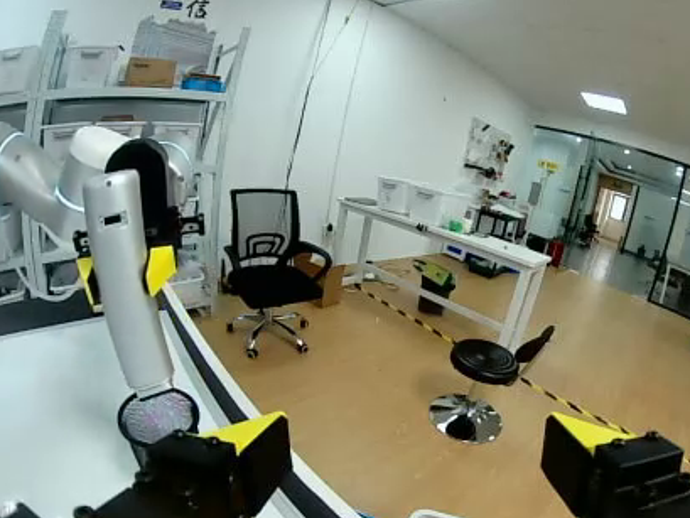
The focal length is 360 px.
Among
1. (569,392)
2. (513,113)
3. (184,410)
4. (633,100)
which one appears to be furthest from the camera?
(513,113)

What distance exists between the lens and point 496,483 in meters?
1.156

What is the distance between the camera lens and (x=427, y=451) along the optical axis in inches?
53.41

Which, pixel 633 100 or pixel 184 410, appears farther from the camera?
pixel 633 100

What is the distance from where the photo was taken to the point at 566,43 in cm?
259.1

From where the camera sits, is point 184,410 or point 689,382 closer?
point 184,410

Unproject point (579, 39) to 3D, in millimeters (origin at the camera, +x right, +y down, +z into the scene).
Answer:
(2109, -2231, 2400)

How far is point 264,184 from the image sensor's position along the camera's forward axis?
281.3 cm

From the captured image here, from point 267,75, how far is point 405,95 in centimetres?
157.3

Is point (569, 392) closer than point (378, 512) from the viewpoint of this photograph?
No

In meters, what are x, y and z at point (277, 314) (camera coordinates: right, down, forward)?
(-0.471, 0.373, 2.406)

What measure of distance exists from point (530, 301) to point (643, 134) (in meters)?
4.853

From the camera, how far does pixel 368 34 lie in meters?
2.918

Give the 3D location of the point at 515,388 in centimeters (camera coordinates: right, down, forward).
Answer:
(100.3, 77.5, 184.4)

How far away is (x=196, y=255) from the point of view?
2.349 meters

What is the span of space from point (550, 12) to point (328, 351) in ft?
10.812

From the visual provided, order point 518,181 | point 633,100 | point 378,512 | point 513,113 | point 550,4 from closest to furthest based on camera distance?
point 378,512
point 550,4
point 633,100
point 513,113
point 518,181

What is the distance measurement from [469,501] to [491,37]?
4.114 metres

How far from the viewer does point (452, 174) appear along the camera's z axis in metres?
4.316

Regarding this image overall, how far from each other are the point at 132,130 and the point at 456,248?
4156 millimetres

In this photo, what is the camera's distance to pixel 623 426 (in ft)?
4.679

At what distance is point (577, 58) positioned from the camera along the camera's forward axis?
2.794 meters

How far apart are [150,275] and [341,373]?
5.772ft
